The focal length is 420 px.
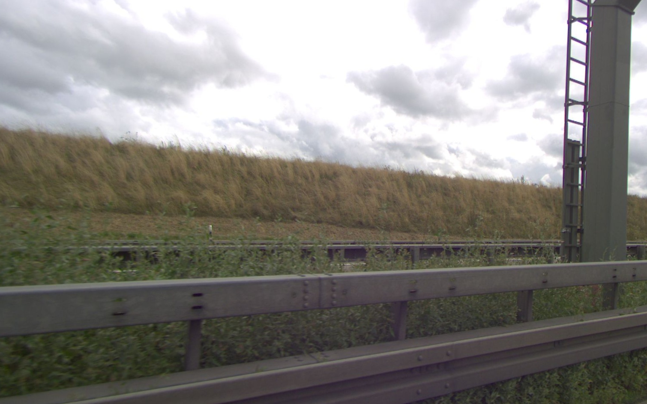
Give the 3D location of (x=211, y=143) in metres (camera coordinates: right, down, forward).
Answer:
(-7.30, -3.70, 28.92)

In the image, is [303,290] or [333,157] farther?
[333,157]

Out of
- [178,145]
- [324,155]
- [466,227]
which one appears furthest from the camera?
[324,155]

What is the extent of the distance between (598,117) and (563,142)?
56 centimetres

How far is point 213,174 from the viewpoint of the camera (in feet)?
83.9

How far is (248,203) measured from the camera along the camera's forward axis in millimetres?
24047

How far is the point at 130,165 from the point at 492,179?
31.2 metres

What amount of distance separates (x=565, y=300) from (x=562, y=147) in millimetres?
2757

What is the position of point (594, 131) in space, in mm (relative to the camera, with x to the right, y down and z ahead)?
(3531, -884, 5254)

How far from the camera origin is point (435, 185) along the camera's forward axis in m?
34.2

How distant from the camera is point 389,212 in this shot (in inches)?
1109

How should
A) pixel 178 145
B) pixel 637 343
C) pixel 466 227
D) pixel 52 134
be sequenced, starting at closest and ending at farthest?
pixel 637 343 < pixel 52 134 < pixel 178 145 < pixel 466 227

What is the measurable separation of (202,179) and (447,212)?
17.3 m

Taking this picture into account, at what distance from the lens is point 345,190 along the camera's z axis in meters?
28.7

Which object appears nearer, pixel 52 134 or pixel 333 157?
pixel 52 134

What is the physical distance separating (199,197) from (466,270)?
1991cm

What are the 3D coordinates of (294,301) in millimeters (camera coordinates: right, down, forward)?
(-160, 533, 2335)

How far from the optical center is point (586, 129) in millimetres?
5381

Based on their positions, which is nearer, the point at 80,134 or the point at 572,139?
the point at 572,139

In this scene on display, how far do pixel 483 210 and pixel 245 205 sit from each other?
65.1 feet

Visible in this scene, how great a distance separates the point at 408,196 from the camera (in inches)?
1213

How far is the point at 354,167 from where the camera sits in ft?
107

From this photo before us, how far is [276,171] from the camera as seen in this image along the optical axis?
27.8m
